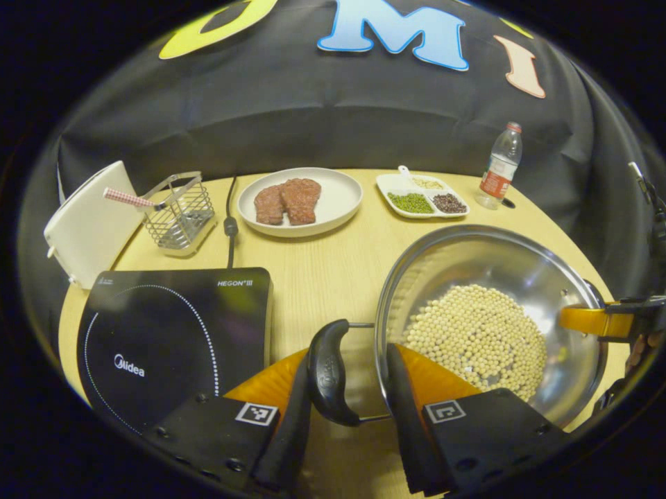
Q1. Can you tell how far the cooktop near (174,339) is from the camera in centimetres? Just the number.
A1. 14.5

Q2. The spot at pixel (284,233) and the pot near (494,326): which is further from the camera?
A2. spot at pixel (284,233)

Q3. Which has the lower depth value, the spot at pixel (311,136) or the side handle near (328,371)?
A3. side handle near (328,371)

Q4. Who's farther from the camera here, the spot at pixel (411,95) or the spot at pixel (226,312)?
A4. spot at pixel (411,95)

Q5. Estimate the distance that separates the spot at pixel (411,95) and the cooktop near (174,339). [centimetres] Just the number.
A5. 64.1

Q6. Guess how far the spot at pixel (264,292) is from the lens. [centimetres] Just the number.
A6. 19.4

Q7. Which is the more distant of the spot at pixel (372,284) and the spot at pixel (519,179)?
A7. spot at pixel (519,179)

